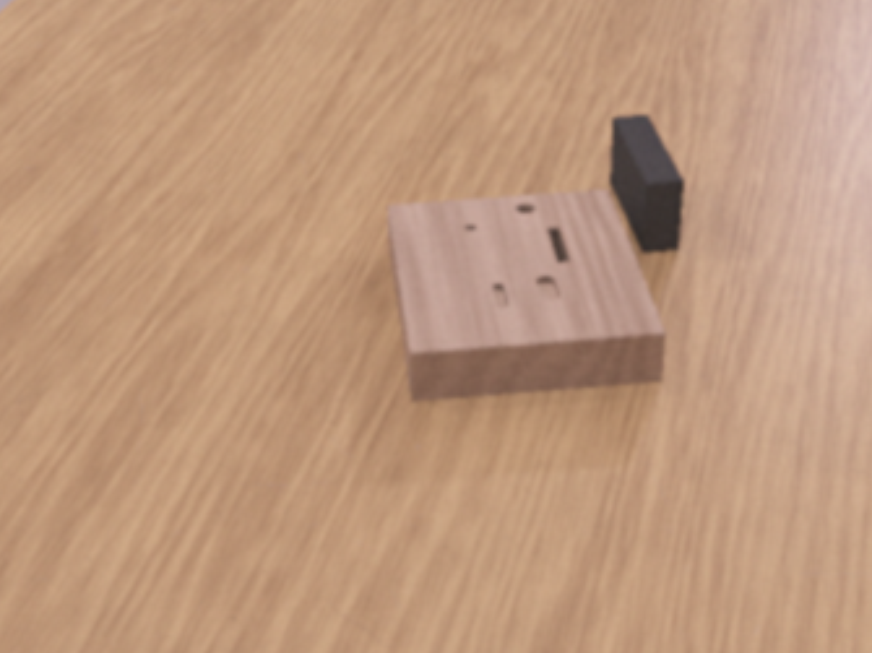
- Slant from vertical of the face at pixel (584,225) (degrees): 90
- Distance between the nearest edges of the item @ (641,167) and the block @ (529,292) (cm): 1.0
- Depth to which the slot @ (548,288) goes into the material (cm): 0.3
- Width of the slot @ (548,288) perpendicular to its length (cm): 0.7
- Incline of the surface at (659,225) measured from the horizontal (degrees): 90
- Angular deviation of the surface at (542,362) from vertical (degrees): 0
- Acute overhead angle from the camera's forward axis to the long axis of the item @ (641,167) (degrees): 7
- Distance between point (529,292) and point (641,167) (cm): 8.6
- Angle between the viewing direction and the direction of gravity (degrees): 56
